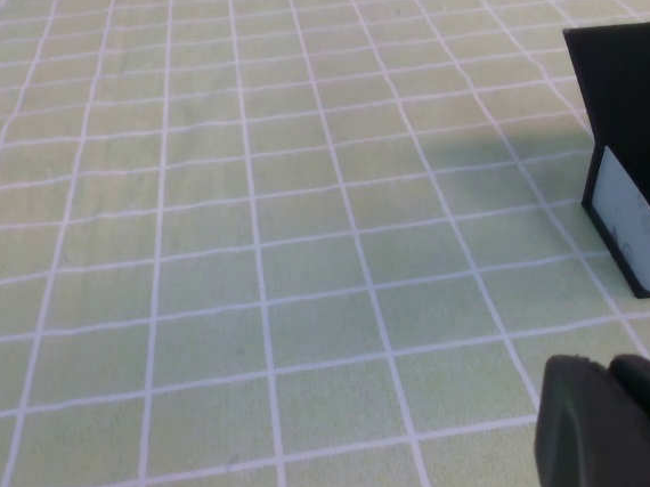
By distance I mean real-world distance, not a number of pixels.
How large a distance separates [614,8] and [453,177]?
24.5cm

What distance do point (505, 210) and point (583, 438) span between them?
26.7cm

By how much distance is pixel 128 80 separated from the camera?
46.4 centimetres

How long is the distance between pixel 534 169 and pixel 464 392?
0.152 metres

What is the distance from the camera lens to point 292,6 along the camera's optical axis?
0.538 m

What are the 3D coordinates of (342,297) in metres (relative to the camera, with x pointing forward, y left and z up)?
(0.304, -0.008, -0.024)

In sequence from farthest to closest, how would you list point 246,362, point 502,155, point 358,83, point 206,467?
point 358,83
point 502,155
point 246,362
point 206,467

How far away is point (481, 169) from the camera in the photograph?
36.9 cm

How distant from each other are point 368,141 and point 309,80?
0.269 ft

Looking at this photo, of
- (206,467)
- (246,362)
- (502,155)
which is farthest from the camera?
(502,155)

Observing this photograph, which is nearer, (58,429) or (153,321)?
(58,429)

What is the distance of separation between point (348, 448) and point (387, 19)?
0.359 meters

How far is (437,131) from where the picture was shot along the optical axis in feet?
1.308

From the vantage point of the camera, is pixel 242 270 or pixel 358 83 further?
pixel 358 83

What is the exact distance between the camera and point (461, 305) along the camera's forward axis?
0.972 ft

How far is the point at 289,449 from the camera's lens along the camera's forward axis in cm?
24.9

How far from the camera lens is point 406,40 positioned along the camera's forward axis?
0.487 meters

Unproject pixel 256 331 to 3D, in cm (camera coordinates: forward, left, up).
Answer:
(29.3, 2.9, -3.8)

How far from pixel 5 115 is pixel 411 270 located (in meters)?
0.283

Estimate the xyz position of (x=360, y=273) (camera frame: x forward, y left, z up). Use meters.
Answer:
(0.315, -0.016, -0.014)

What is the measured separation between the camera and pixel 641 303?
28.9 centimetres

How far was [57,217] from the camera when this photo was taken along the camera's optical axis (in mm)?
357

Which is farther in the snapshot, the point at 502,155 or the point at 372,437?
the point at 502,155
